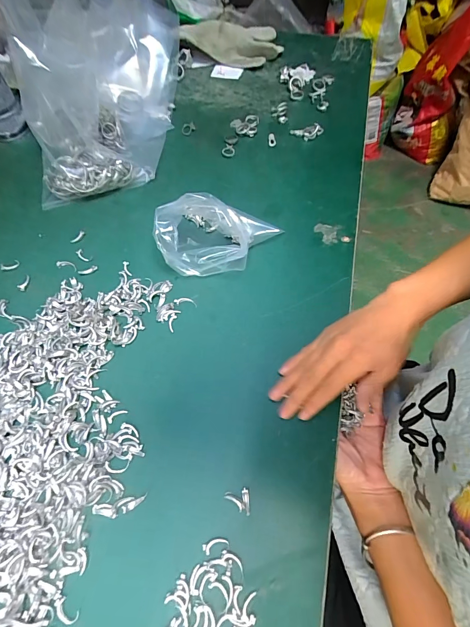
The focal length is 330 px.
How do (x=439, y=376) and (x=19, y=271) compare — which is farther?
(x=19, y=271)

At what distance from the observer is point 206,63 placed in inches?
23.56

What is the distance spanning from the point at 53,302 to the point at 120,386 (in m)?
0.130

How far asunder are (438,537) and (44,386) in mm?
350

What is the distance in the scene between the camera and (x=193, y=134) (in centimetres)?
51.1

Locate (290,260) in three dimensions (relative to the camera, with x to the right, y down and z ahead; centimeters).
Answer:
(6.9, -6.5, 40.0)

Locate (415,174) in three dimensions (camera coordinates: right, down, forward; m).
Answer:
(0.843, -0.652, 1.523)

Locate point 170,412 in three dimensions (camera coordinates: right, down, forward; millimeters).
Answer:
(-64, 98, 321)

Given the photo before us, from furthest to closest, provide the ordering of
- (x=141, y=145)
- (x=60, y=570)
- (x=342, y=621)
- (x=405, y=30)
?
(x=405, y=30)
(x=141, y=145)
(x=342, y=621)
(x=60, y=570)

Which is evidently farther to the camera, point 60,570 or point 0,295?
point 0,295

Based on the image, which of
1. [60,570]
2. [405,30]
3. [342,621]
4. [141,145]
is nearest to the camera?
[60,570]

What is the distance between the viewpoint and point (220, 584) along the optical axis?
0.261 m

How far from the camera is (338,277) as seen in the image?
15.21 inches

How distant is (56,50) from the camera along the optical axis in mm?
377

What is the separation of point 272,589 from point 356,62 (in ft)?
2.497

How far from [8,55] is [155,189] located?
0.711 feet

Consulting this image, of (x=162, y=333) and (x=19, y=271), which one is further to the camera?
(x=19, y=271)

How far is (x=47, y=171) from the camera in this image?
435 mm

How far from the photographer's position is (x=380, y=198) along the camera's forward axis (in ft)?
4.675

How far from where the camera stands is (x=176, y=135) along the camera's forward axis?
51.3 centimetres

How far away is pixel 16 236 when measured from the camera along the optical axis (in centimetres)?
42.7

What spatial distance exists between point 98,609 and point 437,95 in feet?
5.742

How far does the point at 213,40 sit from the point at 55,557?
0.780 metres
